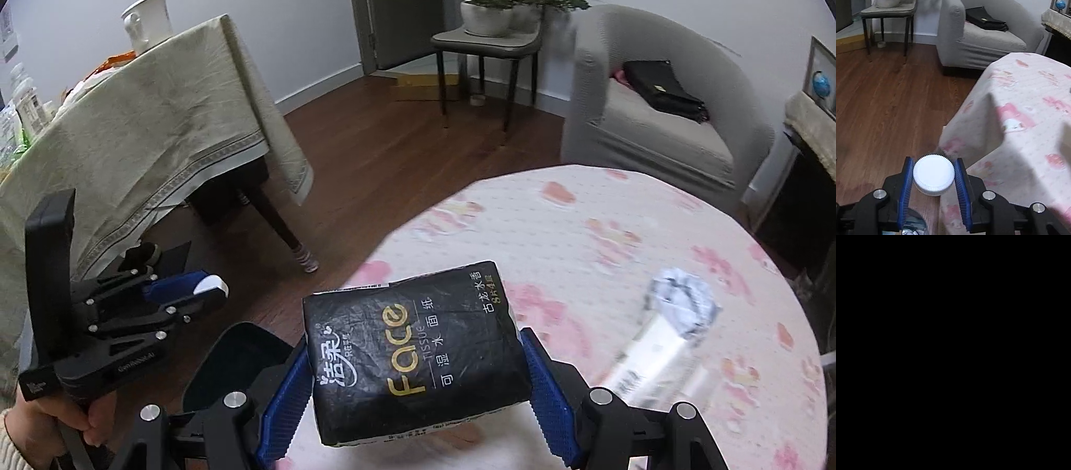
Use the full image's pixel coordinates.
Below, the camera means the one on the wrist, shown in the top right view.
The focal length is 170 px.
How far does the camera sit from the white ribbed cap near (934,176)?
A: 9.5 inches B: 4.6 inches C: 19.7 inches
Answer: B
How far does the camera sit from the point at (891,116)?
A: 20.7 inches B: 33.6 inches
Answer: B
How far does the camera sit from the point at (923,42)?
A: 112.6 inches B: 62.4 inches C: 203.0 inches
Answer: B
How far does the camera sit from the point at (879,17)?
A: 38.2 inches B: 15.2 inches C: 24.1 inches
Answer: A
